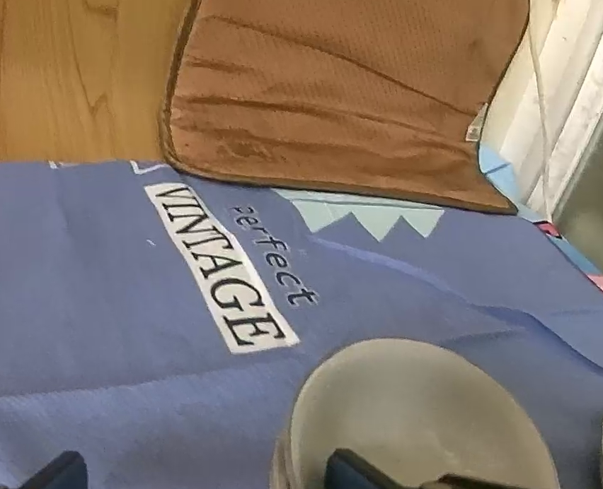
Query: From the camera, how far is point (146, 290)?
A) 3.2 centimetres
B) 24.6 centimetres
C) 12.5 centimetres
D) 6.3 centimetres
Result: B) 24.6 centimetres
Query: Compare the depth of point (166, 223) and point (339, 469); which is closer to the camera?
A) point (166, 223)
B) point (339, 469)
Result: B) point (339, 469)
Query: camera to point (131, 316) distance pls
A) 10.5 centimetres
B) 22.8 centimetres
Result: B) 22.8 centimetres
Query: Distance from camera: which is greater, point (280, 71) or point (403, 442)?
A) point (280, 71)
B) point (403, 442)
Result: A) point (280, 71)
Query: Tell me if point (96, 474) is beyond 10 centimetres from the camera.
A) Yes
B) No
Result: A) Yes
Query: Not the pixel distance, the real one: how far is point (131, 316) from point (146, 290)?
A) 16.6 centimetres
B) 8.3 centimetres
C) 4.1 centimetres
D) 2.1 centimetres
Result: D) 2.1 centimetres
